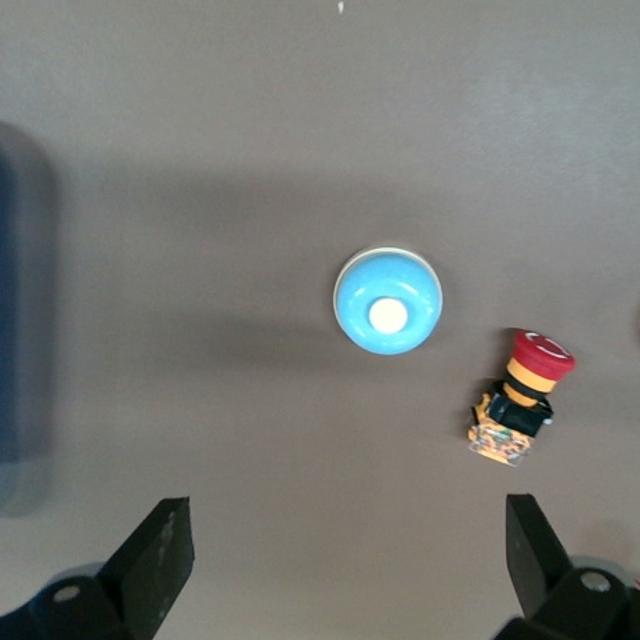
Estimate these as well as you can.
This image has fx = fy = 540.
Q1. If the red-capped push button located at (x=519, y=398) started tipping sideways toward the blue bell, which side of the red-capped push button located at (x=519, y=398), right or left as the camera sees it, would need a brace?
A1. Left.

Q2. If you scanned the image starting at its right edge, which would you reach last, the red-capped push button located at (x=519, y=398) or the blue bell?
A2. The blue bell.

